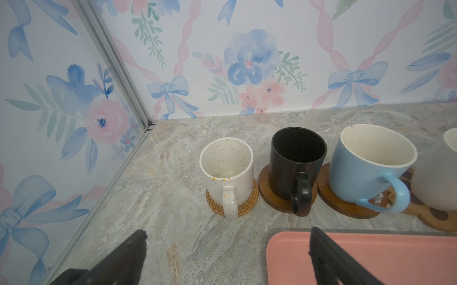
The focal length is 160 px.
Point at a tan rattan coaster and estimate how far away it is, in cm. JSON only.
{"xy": [247, 207], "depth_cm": 29.6}
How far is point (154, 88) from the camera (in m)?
0.536
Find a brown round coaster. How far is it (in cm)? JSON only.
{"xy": [272, 195], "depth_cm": 30.1}
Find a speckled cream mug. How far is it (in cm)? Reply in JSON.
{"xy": [226, 167], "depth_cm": 33.7}
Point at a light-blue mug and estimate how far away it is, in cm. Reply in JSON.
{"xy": [366, 165], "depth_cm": 20.6}
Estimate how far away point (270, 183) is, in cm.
30.3
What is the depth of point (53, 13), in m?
0.337
